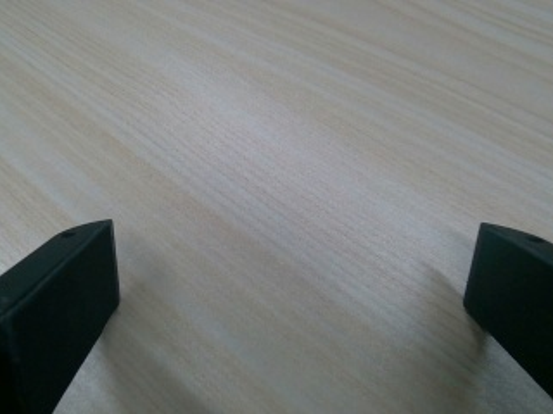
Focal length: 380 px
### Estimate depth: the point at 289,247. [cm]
10.7 centimeters

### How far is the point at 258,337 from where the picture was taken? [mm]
95 millimeters

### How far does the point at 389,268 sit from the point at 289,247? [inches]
1.1 inches

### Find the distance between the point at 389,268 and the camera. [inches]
4.2 inches

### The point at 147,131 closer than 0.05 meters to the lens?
no

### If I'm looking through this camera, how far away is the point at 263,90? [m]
0.133 meters

